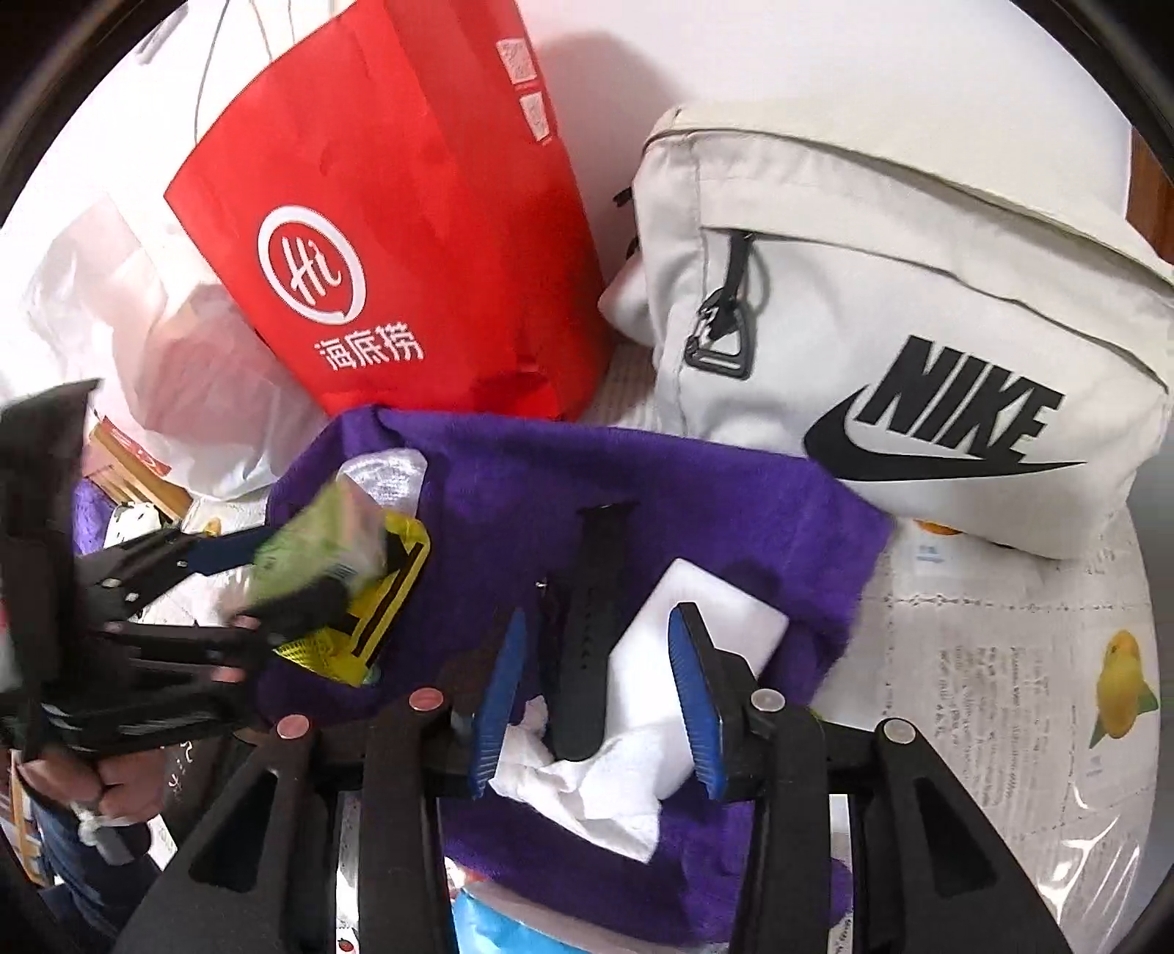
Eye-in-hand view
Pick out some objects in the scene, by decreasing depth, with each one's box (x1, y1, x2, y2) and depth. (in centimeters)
1. purple towel: [259, 407, 890, 945], 26.1 cm
2. yellow packet: [276, 511, 431, 687], 18.5 cm
3. white cloth: [491, 559, 788, 863], 12.9 cm

